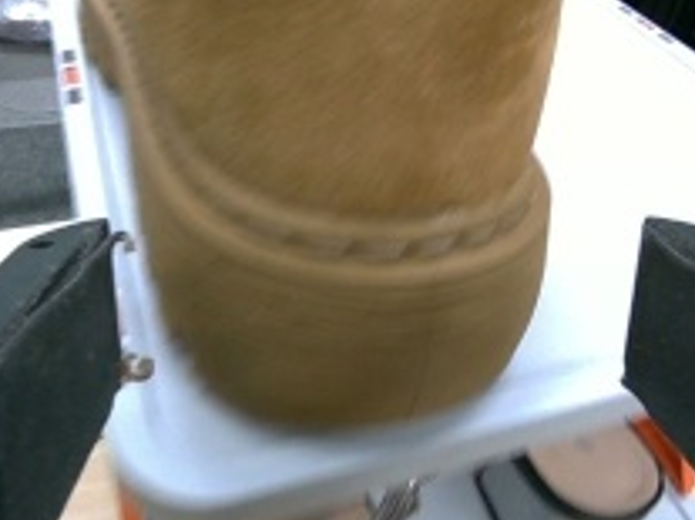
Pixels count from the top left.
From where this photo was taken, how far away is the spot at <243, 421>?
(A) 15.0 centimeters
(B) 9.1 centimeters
(A)
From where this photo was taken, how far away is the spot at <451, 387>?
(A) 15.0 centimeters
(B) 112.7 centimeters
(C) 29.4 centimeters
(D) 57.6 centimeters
(A)
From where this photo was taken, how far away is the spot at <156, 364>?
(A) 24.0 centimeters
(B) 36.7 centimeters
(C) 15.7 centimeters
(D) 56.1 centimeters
(C)
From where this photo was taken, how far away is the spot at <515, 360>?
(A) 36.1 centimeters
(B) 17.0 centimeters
(B)
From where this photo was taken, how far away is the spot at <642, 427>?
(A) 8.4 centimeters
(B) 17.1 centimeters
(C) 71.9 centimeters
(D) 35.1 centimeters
(D)
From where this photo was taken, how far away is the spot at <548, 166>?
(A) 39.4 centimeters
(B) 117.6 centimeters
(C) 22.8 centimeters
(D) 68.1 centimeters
(C)
